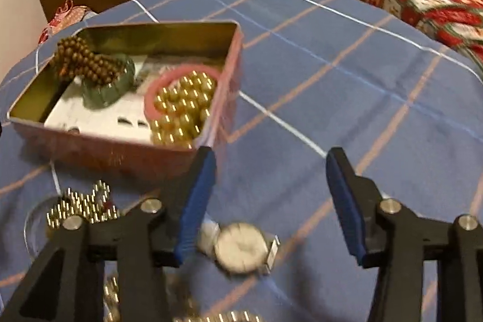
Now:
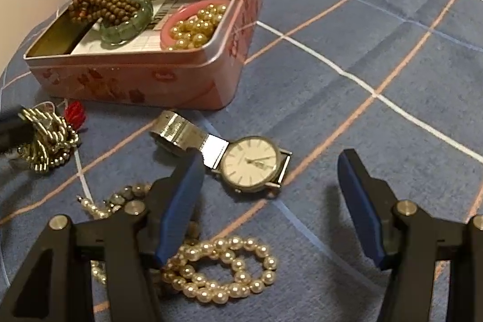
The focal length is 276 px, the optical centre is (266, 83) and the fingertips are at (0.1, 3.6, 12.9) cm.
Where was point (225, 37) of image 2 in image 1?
[215, 128]
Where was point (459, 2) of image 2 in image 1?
[437, 69]
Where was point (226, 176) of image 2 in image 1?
[220, 257]
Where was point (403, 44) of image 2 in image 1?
[381, 120]
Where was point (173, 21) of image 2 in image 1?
[156, 87]
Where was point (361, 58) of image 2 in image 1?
[341, 138]
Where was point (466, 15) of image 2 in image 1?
[444, 84]
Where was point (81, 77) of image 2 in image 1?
[70, 148]
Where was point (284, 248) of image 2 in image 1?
[276, 318]
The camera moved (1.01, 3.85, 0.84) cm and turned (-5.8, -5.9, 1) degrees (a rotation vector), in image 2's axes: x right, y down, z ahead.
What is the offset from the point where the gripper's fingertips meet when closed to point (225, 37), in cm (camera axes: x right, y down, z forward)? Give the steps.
Same point in image 1: (215, 128)
Lens distortion: small
With the camera's turn undone = (215, 128) rotated by (5.8, 5.9, -1) degrees = (245, 100)
Parallax in y = 100 − 37 = 63 px
Pixels from centre = 100 − 83 = 17 px
Depth = (focal length × move down − pixels from centre × move ahead) / parallax = (276 × 3.85 − 17 × 0.84) / 63 = (1062.6 − 14.28) / 63 = 1048.32 / 63 = 16.6 cm
Right of the camera = (x − centre x) × depth / focal length = (225 − 266) × 16.6 / 276 = -2.5 cm
Down from the camera = (y − centre y) × depth / focal length = (37 − 83) × 16.6 / 276 = -2.8 cm
Offset = (right, down, depth) − fingertips = (-2.5, -2.8, 16.6) − (0.1, 3.6, 12.9) = (-2.6, -6.4, 3.7) cm
Would the fingertips close on that exact spot? no
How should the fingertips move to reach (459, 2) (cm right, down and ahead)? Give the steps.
Same point in image 1: (437, 69)
Lens distortion: too large to triangulate
Depth ≈ 21.4 cm
Right of the camera ≈ 19.0 cm
Down from the camera ≈ -8.0 cm
Offset = (right, down, depth) − fingertips = (19.0, -8.0, 21.4) − (0.1, 3.6, 12.9) = (18.9, -11.6, 8.5) cm
Would the fingertips close on that exact spot? no
